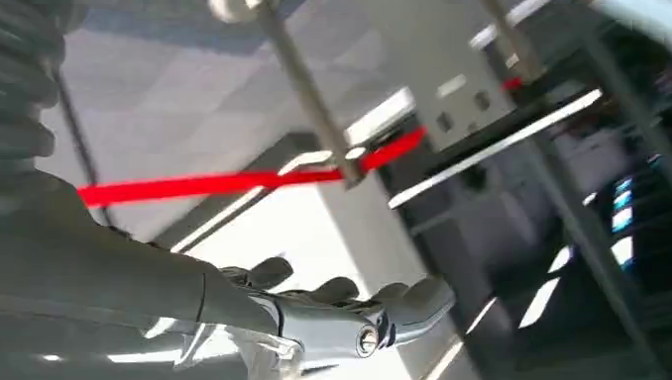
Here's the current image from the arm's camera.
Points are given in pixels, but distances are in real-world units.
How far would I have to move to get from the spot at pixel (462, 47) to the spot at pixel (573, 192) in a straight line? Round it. 2.5 m
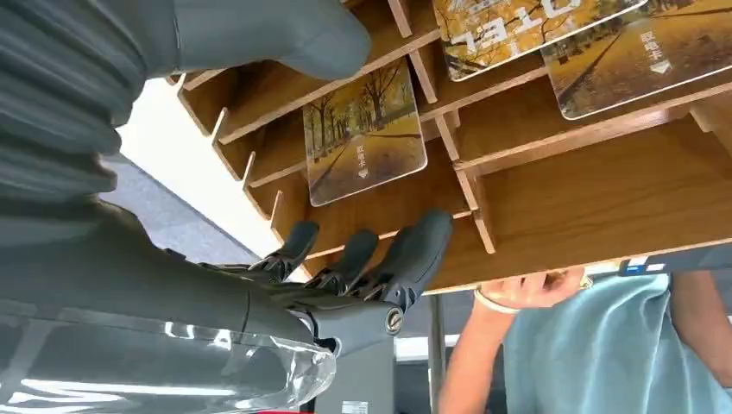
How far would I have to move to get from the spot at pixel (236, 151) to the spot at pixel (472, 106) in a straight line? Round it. 0.1 m
